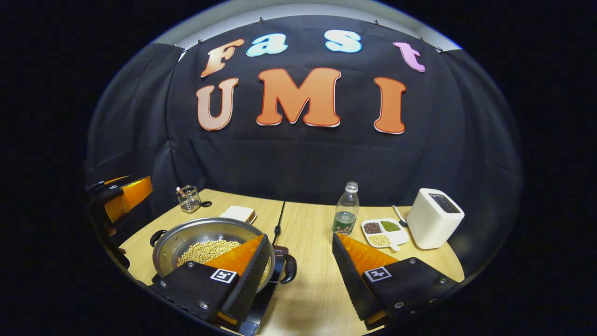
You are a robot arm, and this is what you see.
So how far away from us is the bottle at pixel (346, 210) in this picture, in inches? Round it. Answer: 12 in
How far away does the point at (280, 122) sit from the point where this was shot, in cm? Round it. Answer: 53 cm
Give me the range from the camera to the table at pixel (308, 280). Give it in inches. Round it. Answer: 11 in
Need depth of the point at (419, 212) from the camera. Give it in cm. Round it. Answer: 33 cm
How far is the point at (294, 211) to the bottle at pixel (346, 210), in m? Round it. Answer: 0.27 m
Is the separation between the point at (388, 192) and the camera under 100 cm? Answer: yes
